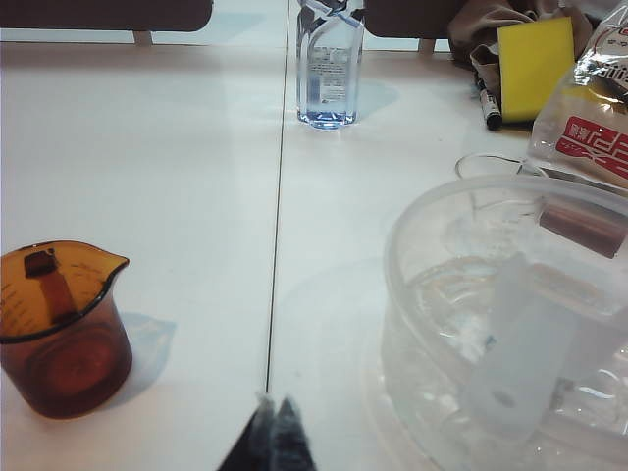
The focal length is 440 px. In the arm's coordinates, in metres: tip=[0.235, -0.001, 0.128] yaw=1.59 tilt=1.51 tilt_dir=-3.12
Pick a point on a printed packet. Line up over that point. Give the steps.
Printed packet: at (599, 108)
Where the gripper would land: below the image
Gap right in the image ≈ 0.211 m
Gap up in the image ≈ 0.273 m
Image right, in the arm's axes = (cos(yaw), sin(yaw)) = (cos(1.59), sin(1.59)) = (-0.019, 1.000)
Image up, in the arm's axes = (-sin(yaw), cos(yaw)) = (-1.000, -0.019)
Move = gap right * image right + gap up * image up = 0.211 * (-0.019, 1.000) + 0.273 * (-1.000, -0.019) = (-0.277, 0.206) m
Goal = tip + move = (0.235, -0.001) + (-0.277, 0.206) = (-0.042, 0.205) m
Distance to move = sqrt((-0.277)^2 + 0.206^2) = 0.345 m
Lined up to begin with (within 0.02 m)? 0.345 >= 0.02, so no
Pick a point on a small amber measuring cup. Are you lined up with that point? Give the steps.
Small amber measuring cup: at (60, 328)
Where the gripper would land: below the image
Gap right in the image ≈ -0.089 m
Gap up in the image ≈ 0.059 m
Image right, in the arm's axes = (cos(yaw), sin(yaw)) = (cos(1.59), sin(1.59)) = (-0.019, 1.000)
Image up, in the arm's axes = (-sin(yaw), cos(yaw)) = (-1.000, -0.019)
Move = gap right * image right + gap up * image up = -0.089 * (-0.019, 1.000) + 0.059 * (-1.000, -0.019) = (-0.057, -0.090) m
Goal = tip + move = (0.235, -0.001) + (-0.057, -0.090) = (0.178, -0.091) m
Distance to move = sqrt((-0.057)^2 + (-0.090)^2) = 0.107 m
Lined up (within 0.02 m)? 0.107 >= 0.02, so no
